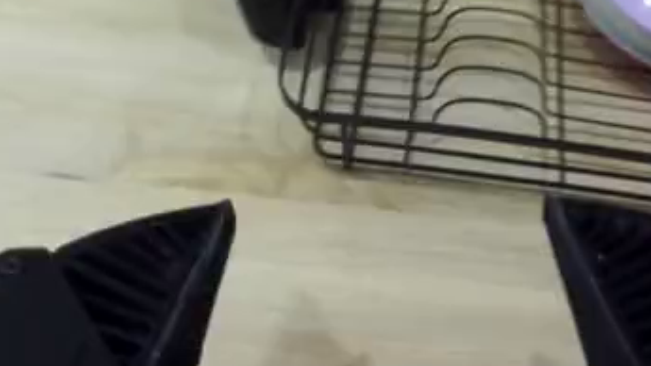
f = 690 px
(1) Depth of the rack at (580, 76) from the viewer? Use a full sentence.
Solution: Seen from the camera, the rack at (580, 76) lies at a depth of 52.3 cm.
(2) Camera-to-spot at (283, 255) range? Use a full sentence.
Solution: The spot at (283, 255) has a depth from the camera of 46.7 cm.
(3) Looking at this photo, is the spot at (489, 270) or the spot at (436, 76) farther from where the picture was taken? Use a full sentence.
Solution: Between the spot at (489, 270) and the spot at (436, 76), the greater distance from the camera belongs to the spot at (436, 76).
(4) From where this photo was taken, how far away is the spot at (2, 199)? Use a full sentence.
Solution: The estimated depth of the spot at (2, 199) from the camera is 49.3 cm.
